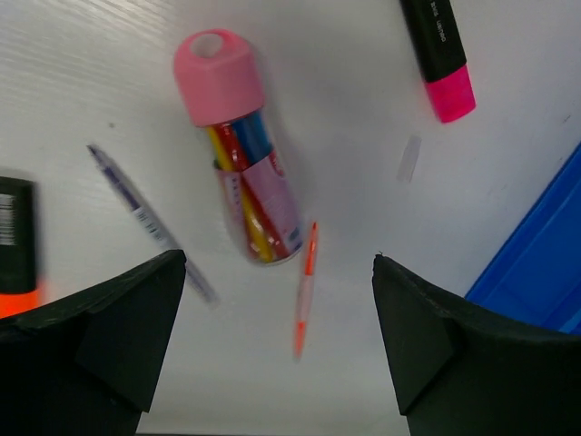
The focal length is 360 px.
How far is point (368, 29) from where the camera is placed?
213mm

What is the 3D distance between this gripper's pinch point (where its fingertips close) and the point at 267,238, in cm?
6.4

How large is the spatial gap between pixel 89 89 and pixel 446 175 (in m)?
0.249

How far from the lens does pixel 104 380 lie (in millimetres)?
88

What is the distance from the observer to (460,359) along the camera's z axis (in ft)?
0.232

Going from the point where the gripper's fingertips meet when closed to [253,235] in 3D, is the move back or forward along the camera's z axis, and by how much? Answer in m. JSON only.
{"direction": "forward", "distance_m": 0.062}

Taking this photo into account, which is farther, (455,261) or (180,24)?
(455,261)

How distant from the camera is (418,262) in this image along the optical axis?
313 millimetres

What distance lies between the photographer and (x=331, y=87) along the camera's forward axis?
22.4 centimetres

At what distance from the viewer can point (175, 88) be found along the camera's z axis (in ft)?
0.667

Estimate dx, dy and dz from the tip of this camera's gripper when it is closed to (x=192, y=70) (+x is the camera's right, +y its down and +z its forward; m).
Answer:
(-0.041, -0.089, 0.020)

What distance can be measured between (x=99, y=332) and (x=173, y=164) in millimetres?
154

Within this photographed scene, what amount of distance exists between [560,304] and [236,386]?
11.13 inches

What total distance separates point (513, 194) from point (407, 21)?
0.179 m

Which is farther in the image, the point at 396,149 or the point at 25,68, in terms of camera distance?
the point at 396,149

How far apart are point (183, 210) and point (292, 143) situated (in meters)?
0.085

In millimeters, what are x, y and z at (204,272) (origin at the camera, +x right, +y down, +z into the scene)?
(-64, 38, 266)

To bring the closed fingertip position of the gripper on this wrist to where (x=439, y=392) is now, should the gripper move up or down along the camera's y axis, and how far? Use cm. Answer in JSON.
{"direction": "down", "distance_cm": 2.2}

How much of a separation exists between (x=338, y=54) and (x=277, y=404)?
32.6 cm

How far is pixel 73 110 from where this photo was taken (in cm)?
19.6

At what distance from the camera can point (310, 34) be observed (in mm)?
207

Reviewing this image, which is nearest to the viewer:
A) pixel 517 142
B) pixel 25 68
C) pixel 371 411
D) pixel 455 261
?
pixel 25 68

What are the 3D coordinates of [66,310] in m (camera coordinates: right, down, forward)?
(-0.053, 0.021, 0.084)

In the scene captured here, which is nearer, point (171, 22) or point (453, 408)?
point (453, 408)

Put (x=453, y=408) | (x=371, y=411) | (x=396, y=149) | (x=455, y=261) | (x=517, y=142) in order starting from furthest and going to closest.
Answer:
(x=371, y=411) > (x=455, y=261) > (x=517, y=142) > (x=396, y=149) > (x=453, y=408)

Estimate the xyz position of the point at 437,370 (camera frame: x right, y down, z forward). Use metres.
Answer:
(0.034, 0.034, 0.082)

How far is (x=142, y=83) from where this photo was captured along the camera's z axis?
0.198 m
